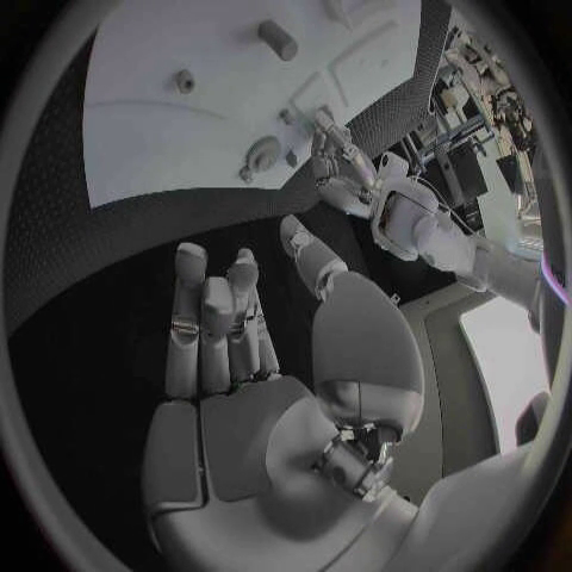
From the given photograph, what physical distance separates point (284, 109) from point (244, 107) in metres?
0.060

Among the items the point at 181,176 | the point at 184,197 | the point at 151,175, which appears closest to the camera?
the point at 151,175

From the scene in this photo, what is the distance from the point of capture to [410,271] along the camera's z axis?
82.96 inches

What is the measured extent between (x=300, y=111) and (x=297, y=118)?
0.021 meters

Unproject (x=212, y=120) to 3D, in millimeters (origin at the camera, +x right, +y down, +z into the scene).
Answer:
(-76, -145, 132)

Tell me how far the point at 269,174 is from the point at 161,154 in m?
0.226

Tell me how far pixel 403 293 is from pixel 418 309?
36.1 centimetres

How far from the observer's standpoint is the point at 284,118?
17.4cm

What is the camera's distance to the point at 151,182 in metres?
0.145

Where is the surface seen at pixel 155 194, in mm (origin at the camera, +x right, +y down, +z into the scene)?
(-176, -101, 168)

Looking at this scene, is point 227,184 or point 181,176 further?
point 227,184

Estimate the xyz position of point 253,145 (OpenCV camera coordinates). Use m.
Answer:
(-0.042, -0.168, 0.205)

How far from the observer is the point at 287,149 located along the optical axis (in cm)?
26.0

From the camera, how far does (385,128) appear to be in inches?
12.74

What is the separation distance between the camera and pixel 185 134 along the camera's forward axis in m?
0.125

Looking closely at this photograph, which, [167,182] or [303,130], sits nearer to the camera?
[167,182]

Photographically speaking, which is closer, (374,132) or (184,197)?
(184,197)

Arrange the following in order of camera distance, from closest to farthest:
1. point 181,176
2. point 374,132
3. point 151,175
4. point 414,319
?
point 151,175 < point 181,176 < point 374,132 < point 414,319

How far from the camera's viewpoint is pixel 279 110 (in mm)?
166

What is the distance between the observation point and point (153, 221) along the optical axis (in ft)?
0.670

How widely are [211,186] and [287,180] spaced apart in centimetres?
22.0

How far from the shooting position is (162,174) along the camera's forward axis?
0.147 m

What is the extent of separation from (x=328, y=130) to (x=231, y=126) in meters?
0.142
